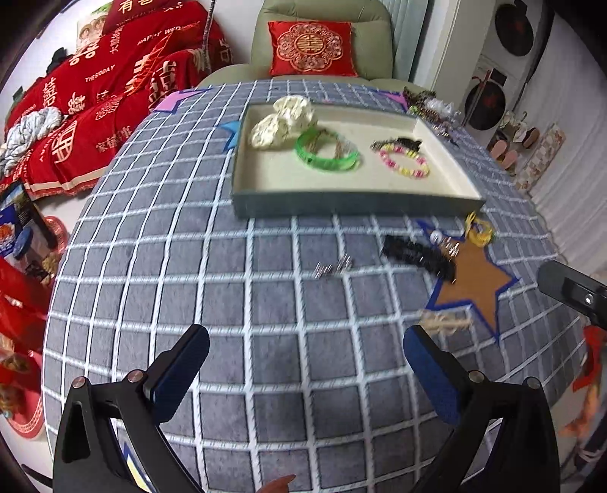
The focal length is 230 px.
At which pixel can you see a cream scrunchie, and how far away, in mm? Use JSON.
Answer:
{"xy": [285, 121], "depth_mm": 241}

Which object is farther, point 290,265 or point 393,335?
point 290,265

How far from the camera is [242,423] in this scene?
0.411ft

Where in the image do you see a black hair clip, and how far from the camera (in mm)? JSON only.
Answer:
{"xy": [419, 258], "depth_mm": 199}

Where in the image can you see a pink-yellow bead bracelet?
(404, 163)

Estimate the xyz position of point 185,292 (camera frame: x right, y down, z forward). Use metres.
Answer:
(-0.098, 0.026, 0.170)

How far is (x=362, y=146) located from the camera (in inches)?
11.48

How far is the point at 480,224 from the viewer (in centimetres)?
24.3

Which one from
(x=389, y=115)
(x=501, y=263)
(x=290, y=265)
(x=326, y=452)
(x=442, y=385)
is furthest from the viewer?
(x=389, y=115)

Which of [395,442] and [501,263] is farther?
[501,263]

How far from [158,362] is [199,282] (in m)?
0.112

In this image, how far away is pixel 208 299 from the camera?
6.67 inches

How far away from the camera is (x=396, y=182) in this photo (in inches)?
10.10

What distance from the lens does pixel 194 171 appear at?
9.67 inches

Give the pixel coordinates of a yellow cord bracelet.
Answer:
(479, 231)

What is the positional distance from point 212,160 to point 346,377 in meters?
0.276

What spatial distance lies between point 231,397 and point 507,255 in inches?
13.46

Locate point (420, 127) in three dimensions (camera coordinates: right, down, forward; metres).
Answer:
(0.197, -0.228, 0.323)

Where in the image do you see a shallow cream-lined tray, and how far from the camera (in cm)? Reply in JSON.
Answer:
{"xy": [353, 206], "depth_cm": 21.2}

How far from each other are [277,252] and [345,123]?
0.268 m

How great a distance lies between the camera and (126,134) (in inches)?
28.96

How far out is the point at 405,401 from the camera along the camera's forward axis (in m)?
0.139

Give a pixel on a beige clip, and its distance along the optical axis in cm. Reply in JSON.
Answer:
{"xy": [445, 324], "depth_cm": 17.1}
